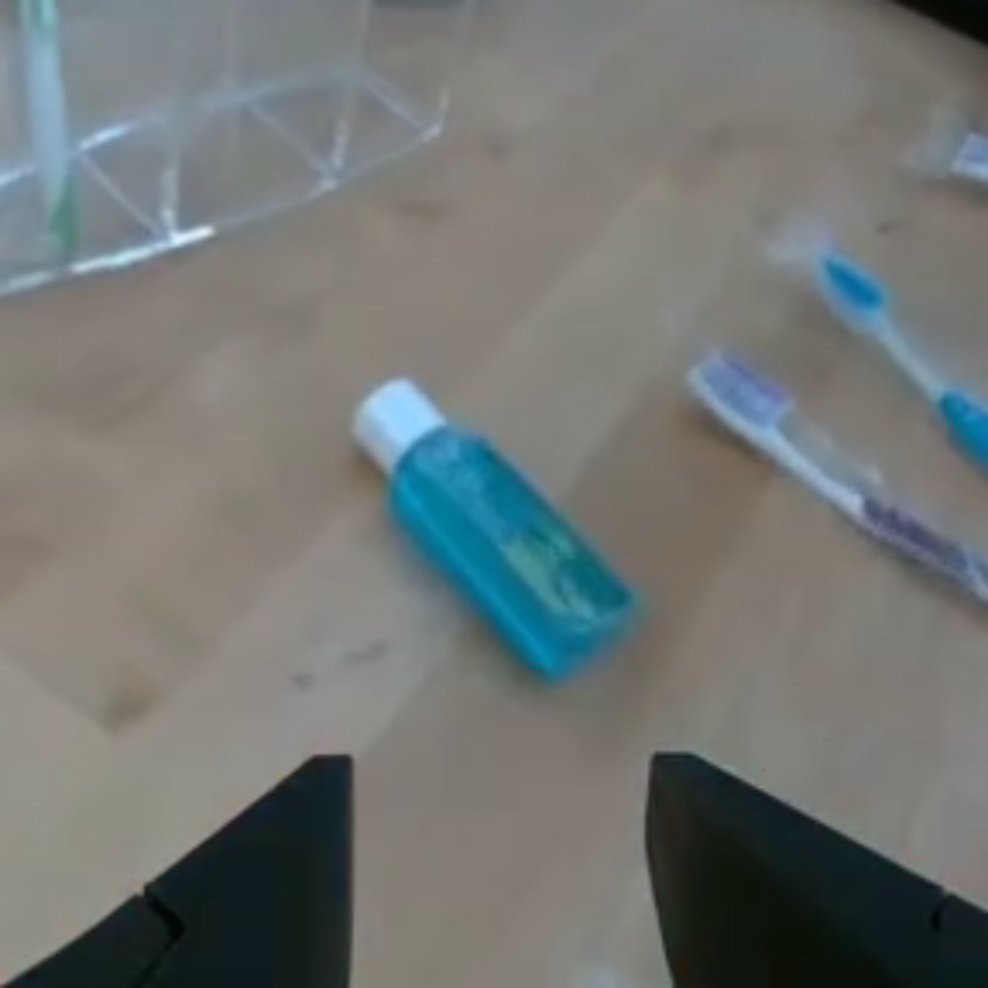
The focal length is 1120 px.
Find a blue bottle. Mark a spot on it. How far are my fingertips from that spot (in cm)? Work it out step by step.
Where the fingertips would meet: pixel (496, 793), depth: about 11.0 cm
Blue bottle: pixel (478, 519), depth: about 28.0 cm
Ahead = object depth - fingertip depth = 28.0 - 11.0 = 17.0 cm
Right of the fingertips: about 1.1 cm
Down from the fingertips: about -3.9 cm
Total distance = sqrt(ahead^2 + right^2 + down^2) = sqrt(17.0^2 + 1.1^2 + (-3.9)^2) = 17.5 cm
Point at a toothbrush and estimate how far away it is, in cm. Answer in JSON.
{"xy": [982, 433], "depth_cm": 35.0}
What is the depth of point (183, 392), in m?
0.31
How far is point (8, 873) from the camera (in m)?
0.23
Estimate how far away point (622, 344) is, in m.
0.36
